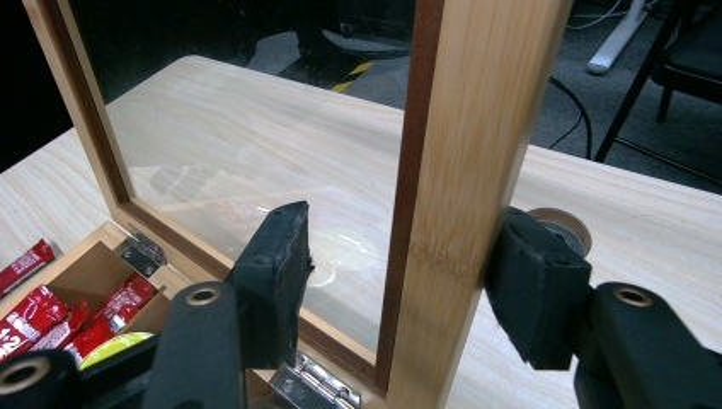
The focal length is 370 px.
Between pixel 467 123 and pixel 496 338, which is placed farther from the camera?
pixel 496 338

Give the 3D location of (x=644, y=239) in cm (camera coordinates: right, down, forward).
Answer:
(19.3, 2.4, 25.0)

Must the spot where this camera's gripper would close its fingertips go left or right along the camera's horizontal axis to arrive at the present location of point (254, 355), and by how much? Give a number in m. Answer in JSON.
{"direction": "left", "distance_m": 0.030}

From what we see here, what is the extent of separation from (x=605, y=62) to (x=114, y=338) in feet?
5.407

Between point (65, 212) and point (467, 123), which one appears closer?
point (467, 123)

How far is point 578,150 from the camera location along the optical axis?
1146 millimetres

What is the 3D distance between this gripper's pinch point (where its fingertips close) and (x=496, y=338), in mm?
154

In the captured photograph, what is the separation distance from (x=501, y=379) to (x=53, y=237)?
1.306 feet

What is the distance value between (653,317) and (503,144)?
0.038 m

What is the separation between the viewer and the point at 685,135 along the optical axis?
1.111 m

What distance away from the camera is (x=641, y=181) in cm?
28.0

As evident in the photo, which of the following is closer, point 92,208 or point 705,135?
point 92,208

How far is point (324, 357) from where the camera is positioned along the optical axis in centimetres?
16.3

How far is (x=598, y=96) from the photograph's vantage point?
50.25 inches

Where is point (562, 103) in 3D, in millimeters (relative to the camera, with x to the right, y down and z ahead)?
(710, -355, 1292)

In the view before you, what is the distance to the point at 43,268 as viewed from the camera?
1.052ft

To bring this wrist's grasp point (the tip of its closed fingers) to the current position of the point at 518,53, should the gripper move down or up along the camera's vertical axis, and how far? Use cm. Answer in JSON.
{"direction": "up", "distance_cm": 3.1}

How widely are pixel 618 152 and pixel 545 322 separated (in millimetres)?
1234

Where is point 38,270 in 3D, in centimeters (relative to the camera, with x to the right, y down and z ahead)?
(-28.1, 5.7, 32.0)

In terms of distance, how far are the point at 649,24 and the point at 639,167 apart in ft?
2.913

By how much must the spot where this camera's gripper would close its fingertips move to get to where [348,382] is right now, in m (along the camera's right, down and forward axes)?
(-0.014, 0.068, 0.043)

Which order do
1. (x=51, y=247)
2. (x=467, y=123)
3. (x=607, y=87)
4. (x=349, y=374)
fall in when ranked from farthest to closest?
(x=607, y=87) > (x=51, y=247) > (x=349, y=374) > (x=467, y=123)

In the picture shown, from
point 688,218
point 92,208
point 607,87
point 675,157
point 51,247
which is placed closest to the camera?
point 688,218

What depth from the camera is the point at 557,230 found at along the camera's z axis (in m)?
0.266

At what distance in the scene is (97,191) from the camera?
37.8 centimetres

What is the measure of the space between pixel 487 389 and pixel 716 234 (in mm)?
188

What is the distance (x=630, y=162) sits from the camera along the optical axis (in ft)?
3.393
